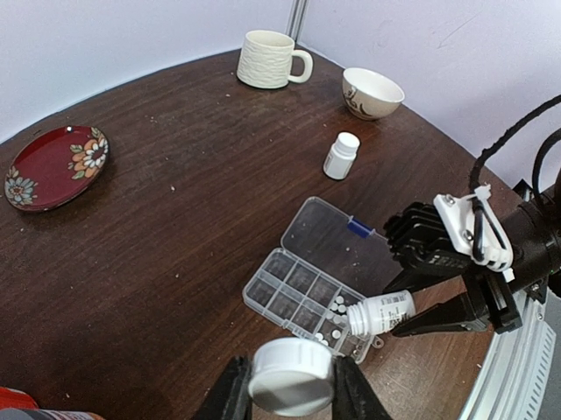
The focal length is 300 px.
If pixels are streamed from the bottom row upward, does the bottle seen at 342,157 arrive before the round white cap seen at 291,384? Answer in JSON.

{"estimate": "no"}

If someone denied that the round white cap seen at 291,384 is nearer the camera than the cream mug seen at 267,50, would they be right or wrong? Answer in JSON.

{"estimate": "wrong"}

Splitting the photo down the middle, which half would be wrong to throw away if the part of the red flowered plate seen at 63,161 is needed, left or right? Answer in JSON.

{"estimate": "left"}

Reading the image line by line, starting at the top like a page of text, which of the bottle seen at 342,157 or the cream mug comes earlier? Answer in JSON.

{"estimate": "the cream mug"}

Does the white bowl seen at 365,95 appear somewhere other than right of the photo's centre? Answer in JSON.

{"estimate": "no"}

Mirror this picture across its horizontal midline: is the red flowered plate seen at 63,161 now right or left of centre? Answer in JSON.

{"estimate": "left"}

